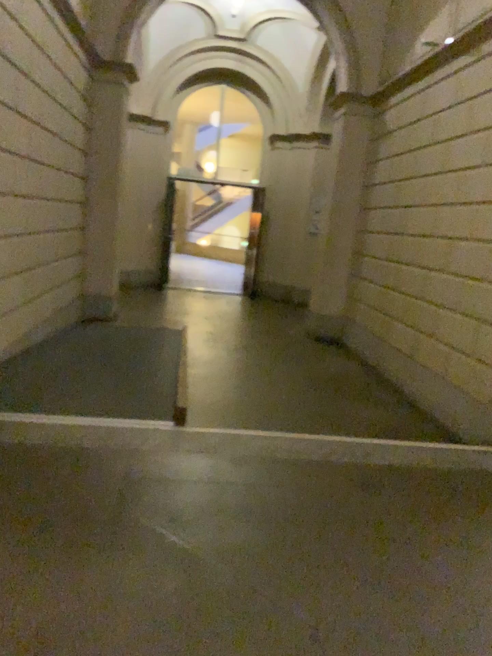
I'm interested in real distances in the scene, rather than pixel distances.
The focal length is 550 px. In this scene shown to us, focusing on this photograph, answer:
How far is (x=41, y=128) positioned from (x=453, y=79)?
134 inches

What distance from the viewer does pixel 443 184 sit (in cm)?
464

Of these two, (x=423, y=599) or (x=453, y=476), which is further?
(x=453, y=476)

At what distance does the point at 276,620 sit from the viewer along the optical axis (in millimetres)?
1495

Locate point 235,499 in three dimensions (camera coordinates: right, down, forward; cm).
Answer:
(-4, 68, 210)

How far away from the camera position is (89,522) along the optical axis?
1851mm

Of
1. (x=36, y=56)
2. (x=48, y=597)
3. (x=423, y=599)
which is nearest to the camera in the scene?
(x=48, y=597)

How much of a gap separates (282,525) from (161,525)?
42 centimetres

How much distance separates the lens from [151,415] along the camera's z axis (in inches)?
120

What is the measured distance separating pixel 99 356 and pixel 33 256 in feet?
3.19

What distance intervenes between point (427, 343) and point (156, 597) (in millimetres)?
3735

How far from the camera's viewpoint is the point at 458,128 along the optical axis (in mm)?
4473

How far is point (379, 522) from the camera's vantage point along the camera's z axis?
2053mm

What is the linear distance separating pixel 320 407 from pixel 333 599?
9.78ft

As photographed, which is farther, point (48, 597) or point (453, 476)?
point (453, 476)

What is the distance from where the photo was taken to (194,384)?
15.4 ft

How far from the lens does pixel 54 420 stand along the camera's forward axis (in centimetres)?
270

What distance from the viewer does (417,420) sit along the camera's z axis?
4441 mm

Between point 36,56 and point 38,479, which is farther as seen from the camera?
point 36,56

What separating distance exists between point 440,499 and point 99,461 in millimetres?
1429

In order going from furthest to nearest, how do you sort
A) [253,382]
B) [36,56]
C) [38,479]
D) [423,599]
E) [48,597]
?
1. [253,382]
2. [36,56]
3. [38,479]
4. [423,599]
5. [48,597]

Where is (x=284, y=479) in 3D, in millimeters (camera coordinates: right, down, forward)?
(166, 666, 2314)

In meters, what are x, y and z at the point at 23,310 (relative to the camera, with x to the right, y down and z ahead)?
(-1.71, -0.08, 4.25)
